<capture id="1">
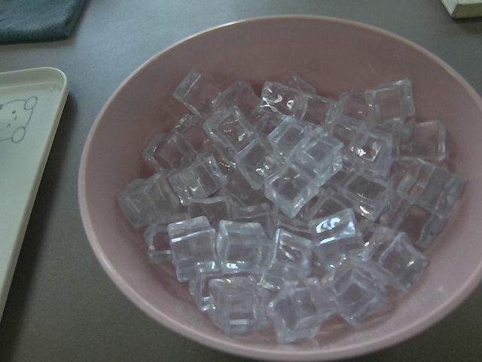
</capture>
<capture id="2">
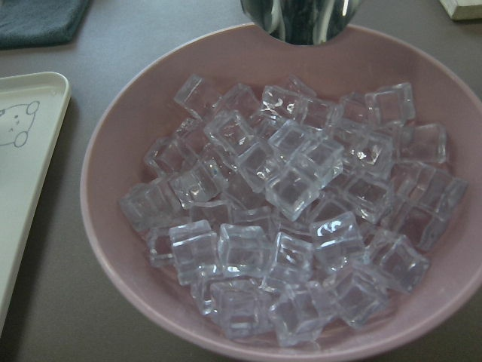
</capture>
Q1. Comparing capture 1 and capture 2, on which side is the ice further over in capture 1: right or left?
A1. left

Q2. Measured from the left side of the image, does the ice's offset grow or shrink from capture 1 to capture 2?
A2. grow

